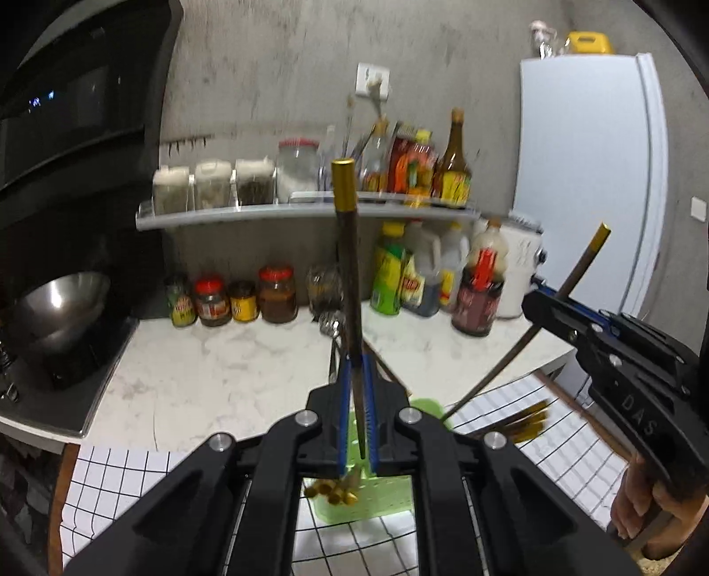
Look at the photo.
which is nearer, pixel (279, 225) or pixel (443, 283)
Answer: pixel (279, 225)
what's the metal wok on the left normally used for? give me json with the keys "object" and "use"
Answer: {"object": "wok", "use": "frying and stir-frying food"}
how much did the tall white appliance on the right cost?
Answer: i can't tell its price from a photo.
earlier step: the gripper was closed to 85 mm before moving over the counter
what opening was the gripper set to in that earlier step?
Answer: 85 mm
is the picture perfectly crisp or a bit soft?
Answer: a bit soft
